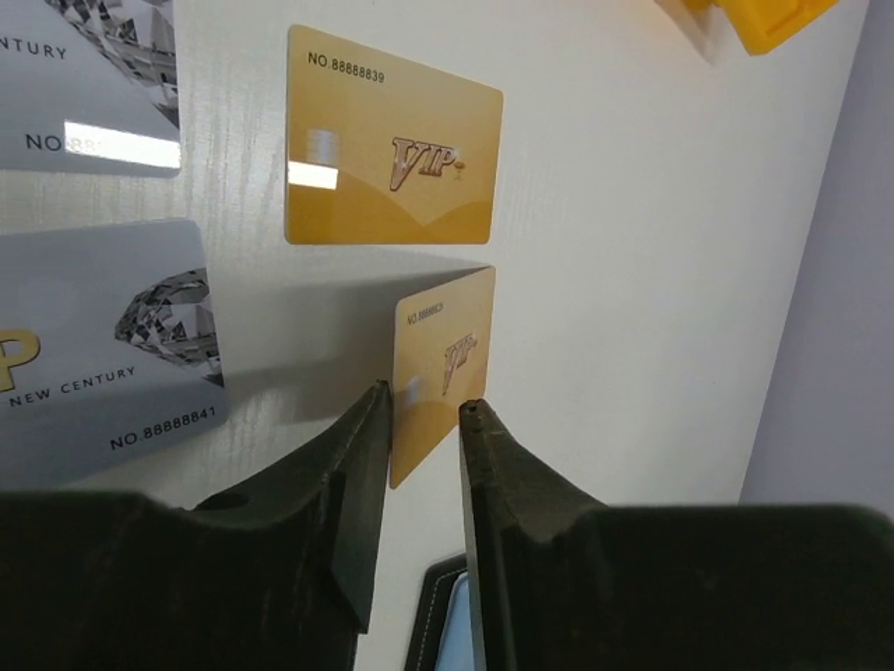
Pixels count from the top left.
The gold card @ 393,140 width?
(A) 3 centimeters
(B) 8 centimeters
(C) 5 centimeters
C
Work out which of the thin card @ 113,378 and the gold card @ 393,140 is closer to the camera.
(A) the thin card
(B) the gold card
A
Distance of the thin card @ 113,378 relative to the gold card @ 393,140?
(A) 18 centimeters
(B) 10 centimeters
B
